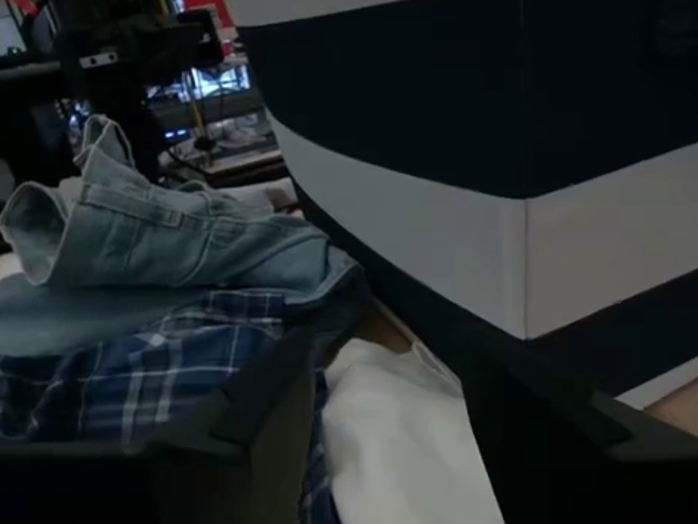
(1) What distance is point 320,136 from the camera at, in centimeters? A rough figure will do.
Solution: 28
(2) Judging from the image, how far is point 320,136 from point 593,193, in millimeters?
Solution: 158
